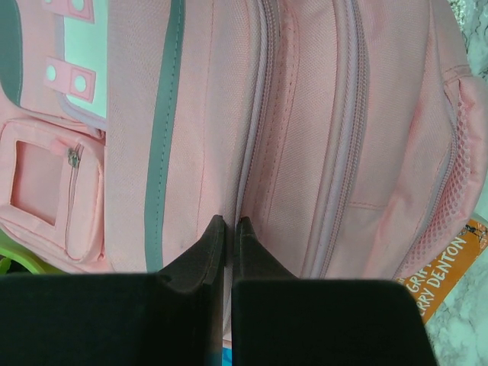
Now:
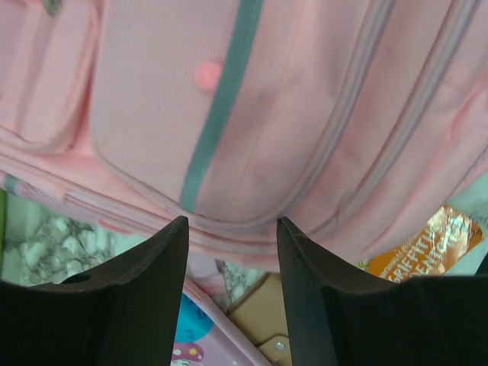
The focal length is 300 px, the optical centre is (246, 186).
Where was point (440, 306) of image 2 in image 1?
on the gripper
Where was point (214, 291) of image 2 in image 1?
hidden
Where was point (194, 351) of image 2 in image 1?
out of view
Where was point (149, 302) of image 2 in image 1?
on the gripper
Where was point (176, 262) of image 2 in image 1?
on the gripper
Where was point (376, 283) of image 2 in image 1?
on the gripper
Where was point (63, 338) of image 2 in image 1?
on the gripper
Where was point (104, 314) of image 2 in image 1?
on the gripper
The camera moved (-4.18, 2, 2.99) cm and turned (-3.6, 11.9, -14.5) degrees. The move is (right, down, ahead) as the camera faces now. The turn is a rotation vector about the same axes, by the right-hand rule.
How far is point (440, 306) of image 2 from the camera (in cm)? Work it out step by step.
Match in image 1: it moves with the camera, so can't triangulate
Depth by eye ~ 3.2 cm
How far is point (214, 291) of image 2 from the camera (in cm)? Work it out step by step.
Match in image 1: hidden, so can't triangulate
Depth by eye ~ 29.9 cm
